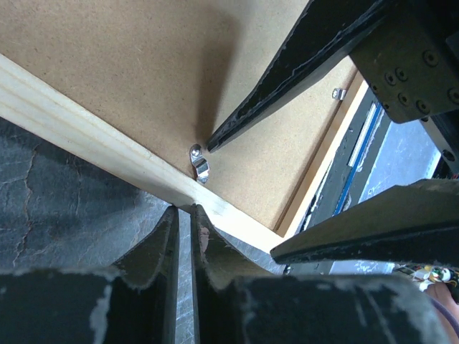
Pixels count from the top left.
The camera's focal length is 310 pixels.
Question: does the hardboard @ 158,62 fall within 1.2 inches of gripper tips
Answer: No.

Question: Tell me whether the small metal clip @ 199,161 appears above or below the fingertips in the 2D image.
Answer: Above.

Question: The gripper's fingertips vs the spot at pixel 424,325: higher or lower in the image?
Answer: Higher.

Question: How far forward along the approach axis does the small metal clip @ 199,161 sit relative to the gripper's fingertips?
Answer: 22 millimetres.

